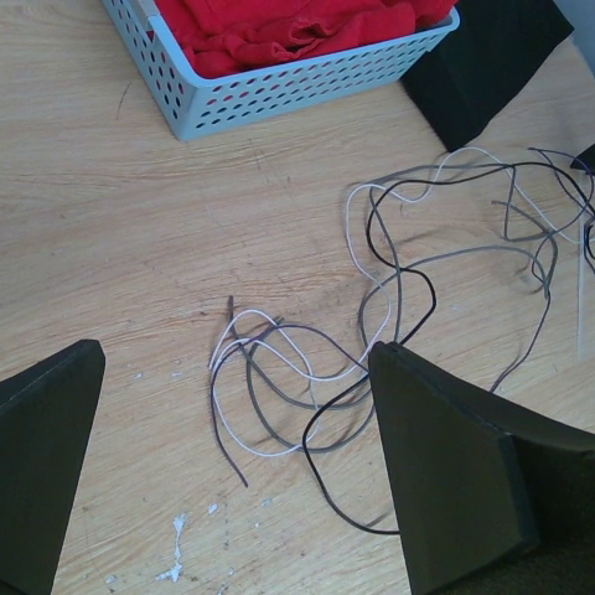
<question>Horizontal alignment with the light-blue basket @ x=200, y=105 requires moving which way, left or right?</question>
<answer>left</answer>
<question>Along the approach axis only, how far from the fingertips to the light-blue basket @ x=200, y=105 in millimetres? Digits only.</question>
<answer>261</answer>
